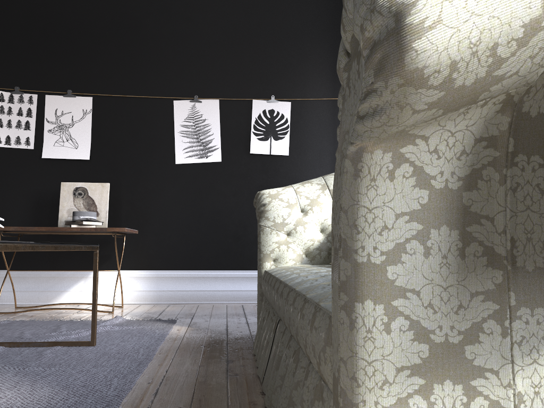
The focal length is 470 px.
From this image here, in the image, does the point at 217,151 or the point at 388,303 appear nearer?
the point at 388,303

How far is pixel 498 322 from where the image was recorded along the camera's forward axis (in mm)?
734

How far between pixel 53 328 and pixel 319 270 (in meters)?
2.04

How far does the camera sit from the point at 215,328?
3.22 meters

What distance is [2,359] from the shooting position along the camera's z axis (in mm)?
2256

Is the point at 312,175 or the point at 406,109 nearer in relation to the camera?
the point at 406,109

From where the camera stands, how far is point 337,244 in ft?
2.60

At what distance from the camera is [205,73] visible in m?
4.89

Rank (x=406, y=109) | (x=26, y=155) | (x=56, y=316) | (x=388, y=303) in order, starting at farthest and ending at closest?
(x=26, y=155) → (x=56, y=316) → (x=388, y=303) → (x=406, y=109)

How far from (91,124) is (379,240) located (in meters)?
4.57

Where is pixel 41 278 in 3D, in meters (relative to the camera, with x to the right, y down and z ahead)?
(-2.24, 0.63, 4.56)

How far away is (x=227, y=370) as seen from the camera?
2.16 metres

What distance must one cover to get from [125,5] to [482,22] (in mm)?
5042

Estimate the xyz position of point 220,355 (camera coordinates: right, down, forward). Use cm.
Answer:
(-27, 73, 242)

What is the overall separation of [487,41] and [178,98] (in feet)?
14.9

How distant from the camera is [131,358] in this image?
2294 millimetres

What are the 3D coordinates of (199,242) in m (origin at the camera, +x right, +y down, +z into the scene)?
(-0.73, 0.29, 4.76)

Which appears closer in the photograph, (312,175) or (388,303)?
(388,303)

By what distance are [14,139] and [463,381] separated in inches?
195

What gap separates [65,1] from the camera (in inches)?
189

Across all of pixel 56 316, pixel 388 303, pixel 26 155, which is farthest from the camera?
pixel 26 155

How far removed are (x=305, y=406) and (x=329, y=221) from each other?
1946 mm

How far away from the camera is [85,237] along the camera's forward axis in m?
4.65
